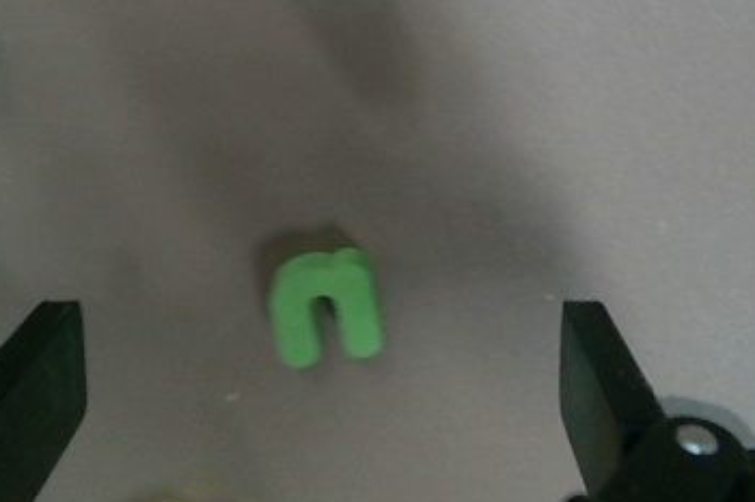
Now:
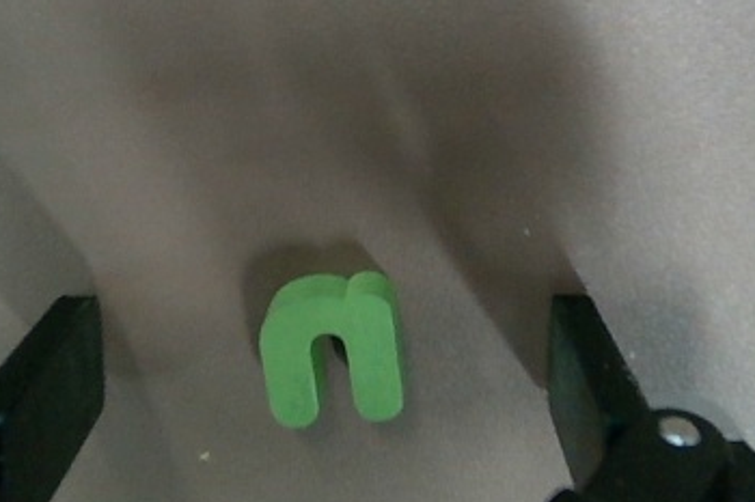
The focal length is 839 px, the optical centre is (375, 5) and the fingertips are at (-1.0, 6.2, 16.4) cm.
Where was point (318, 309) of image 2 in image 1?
[312, 277]
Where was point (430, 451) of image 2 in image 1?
[404, 380]
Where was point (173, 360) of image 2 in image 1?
[197, 323]
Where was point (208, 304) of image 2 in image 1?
[221, 278]
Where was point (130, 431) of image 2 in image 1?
[170, 381]
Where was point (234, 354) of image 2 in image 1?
[248, 316]
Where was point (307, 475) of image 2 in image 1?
[313, 405]
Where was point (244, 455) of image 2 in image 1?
[263, 393]
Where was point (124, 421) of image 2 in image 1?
[164, 373]
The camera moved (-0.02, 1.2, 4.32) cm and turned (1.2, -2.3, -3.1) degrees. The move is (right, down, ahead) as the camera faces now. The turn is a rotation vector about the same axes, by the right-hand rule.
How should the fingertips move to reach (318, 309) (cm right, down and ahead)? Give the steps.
Same point in image 1: (312, 277)
Lens distortion: small
Without the rotation = (312, 277) rotated by (-1.2, 2.3, 3.1) degrees = (330, 293)
Shift in y = 293 - 309 = -16 px
Pixels from centre = 293 - 5 = 288 px
Depth = (focal length * move down - pixels from centre * move ahead) / shift = (839 * 1.2 - 288 * 4.32) / (-16) = (1006.8 - 1244.16) / (-16) = -237.36 / (-16) = 14.8 cm
Right of the camera = (x - centre x) * depth / focal length = (318 - 375) * 14.8 / 839 = -1.0 cm
Down from the camera = (y - centre y) * depth / focal length = (309 - 5) * 14.8 / 839 = 5.4 cm
Offset = (right, down, depth) - fingertips = (-1.0, 5.4, 14.8) - (-1.0, 6.2, 16.4) = (0.0, -0.8, -1.6) cm
Between the fingers? maybe
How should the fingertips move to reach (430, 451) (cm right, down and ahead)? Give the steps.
Same point in image 1: (404, 380)
Lens distortion: small
Without the rotation = (404, 380) rotated by (-1.2, 2.3, 3.1) degrees = (417, 404)
Shift in y = 404 - 451 = -47 px
Pixels from centre = 404 - 5 = 399 px
Depth = (focal length * move down - pixels from centre * move ahead) / shift = (839 * 1.2 - 399 * 4.32) / (-47) = (1006.8 - 1723.68) / (-47) = -716.88 / (-47) = 15.3 cm
Right of the camera = (x - centre x) * depth / focal length = (430 - 375) * 15.3 / 839 = 1.0 cm
Down from the camera = (y - centre y) * depth / focal length = (451 - 5) * 15.3 / 839 = 8.1 cm
Offset = (right, down, depth) - fingertips = (1.0, 8.1, 15.3) - (-1.0, 6.2, 16.4) = (2.0, 1.9, -1.1) cm
Between the fingers? no
